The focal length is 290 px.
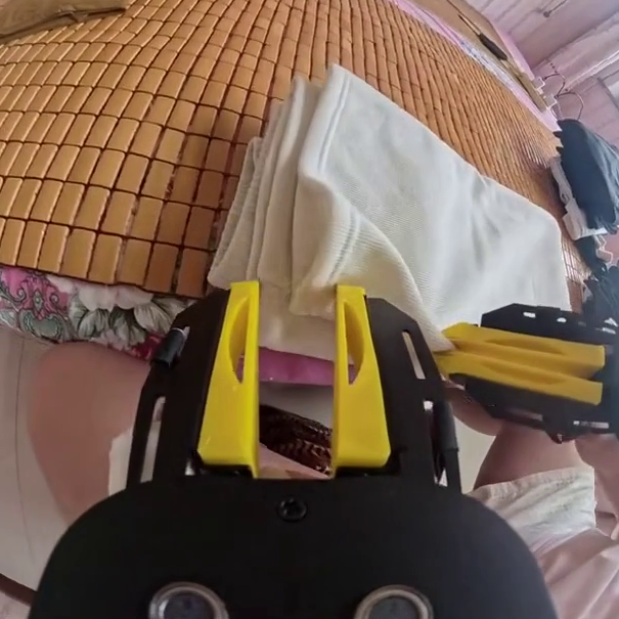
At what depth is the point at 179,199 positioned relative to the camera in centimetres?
23.0

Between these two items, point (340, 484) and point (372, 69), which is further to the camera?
point (372, 69)

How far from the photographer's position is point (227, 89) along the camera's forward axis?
262mm

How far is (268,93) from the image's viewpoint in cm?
28.4

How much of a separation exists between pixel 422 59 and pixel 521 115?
52.5cm

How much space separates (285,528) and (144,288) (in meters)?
0.22

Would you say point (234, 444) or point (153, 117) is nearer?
point (234, 444)

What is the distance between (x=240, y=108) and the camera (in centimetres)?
26.5

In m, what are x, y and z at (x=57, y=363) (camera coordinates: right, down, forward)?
(-0.223, 0.054, 0.196)

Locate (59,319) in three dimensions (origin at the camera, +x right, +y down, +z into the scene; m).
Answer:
(-0.223, 0.015, 0.199)

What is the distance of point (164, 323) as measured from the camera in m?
0.23

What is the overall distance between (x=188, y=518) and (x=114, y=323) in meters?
0.23

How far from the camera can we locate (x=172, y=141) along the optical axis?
232mm

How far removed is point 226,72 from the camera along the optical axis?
0.865 ft

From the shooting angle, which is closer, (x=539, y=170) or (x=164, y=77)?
(x=164, y=77)

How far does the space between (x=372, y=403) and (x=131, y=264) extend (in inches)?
8.61

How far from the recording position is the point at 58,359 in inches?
7.78

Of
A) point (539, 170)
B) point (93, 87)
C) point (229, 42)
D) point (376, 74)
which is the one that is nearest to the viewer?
point (93, 87)

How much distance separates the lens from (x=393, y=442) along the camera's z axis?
66mm

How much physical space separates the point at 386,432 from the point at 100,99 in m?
0.37

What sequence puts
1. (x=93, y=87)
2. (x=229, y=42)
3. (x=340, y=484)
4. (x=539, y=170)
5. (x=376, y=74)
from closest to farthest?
1. (x=340, y=484)
2. (x=93, y=87)
3. (x=229, y=42)
4. (x=376, y=74)
5. (x=539, y=170)

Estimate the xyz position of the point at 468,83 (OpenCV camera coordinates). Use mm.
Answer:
(427, -583, 538)

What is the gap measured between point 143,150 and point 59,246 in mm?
118
